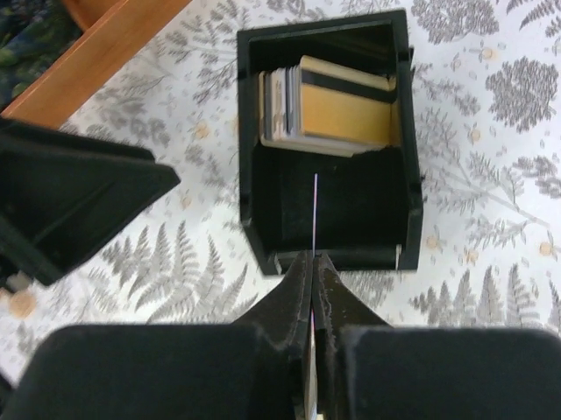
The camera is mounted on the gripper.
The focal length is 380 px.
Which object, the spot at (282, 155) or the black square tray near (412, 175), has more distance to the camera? I think the spot at (282, 155).
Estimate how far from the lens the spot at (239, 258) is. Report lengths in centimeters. Close to 34.0 centimetres.
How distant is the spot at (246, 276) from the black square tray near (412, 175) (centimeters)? roughly 17.1 centimetres
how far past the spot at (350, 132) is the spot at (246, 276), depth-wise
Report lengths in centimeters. The gap is 5.1 centimetres.
